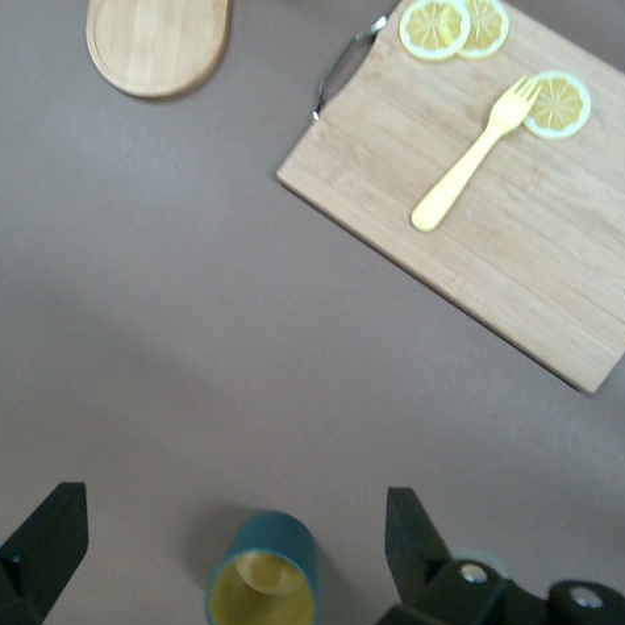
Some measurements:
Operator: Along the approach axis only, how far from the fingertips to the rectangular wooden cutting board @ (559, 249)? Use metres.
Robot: Something like 0.274 metres.
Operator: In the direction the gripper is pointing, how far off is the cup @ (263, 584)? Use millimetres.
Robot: Roughly 275 millimetres.
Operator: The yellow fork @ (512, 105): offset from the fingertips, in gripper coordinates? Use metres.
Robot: Move the gripper 0.214 metres to the right, 0.220 metres up and 0.283 metres forward.
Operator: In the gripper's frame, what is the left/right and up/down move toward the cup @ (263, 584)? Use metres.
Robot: The sideways and vertical offset from the gripper's axis to the cup @ (263, 584) is 0.004 metres to the right and 0.200 metres down.
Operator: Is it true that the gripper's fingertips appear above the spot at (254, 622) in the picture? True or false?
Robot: True.
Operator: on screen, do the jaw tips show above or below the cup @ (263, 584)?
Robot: The jaw tips appear above the cup @ (263, 584) in the camera image.
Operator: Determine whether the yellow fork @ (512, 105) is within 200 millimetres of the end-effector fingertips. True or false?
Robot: False.
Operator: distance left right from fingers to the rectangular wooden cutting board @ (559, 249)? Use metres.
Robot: 0.255 metres to the right, roughly.
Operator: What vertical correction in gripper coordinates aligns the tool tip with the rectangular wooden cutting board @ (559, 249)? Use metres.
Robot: It's 0.100 metres up.
